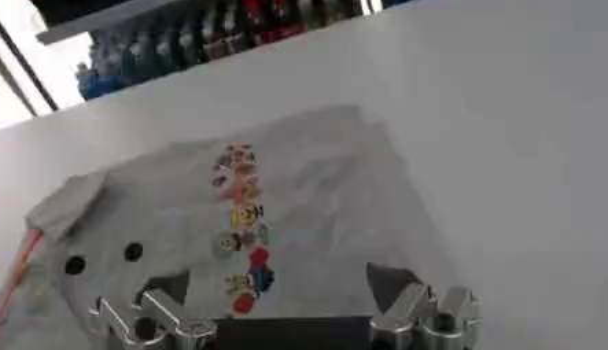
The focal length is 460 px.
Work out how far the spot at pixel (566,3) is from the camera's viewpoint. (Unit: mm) about 426 millimeters
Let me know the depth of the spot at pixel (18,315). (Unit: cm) about 30.8 centimeters
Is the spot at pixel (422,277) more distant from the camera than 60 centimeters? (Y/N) N
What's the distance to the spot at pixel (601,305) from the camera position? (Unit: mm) about 216 millimeters
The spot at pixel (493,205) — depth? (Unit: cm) about 27.5 centimeters
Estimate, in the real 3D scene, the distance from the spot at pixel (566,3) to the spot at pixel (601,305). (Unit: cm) about 31.5 centimeters
